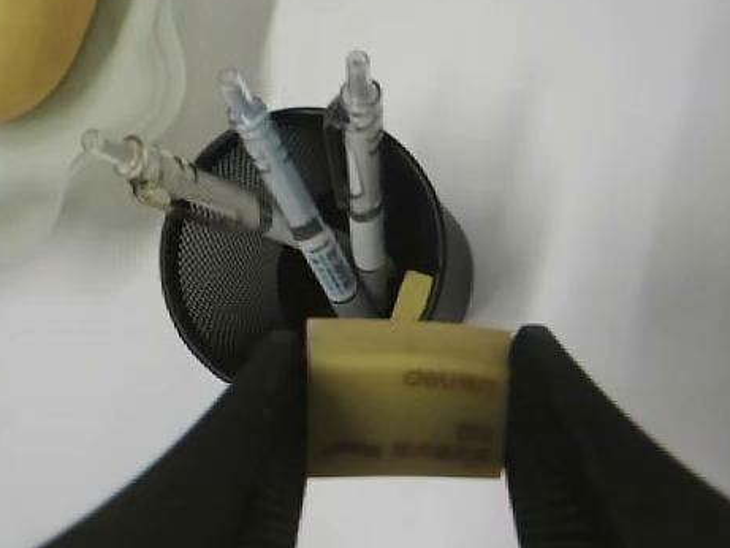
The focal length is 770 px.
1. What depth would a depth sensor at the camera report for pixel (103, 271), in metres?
approximately 0.324 m
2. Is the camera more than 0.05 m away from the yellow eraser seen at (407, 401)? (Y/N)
Y
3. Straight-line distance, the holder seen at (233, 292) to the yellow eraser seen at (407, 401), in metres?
approximately 0.154 m
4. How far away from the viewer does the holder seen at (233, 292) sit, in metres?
approximately 0.257 m
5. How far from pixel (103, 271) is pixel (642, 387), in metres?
approximately 0.214 m
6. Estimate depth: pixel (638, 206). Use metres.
approximately 0.279 m
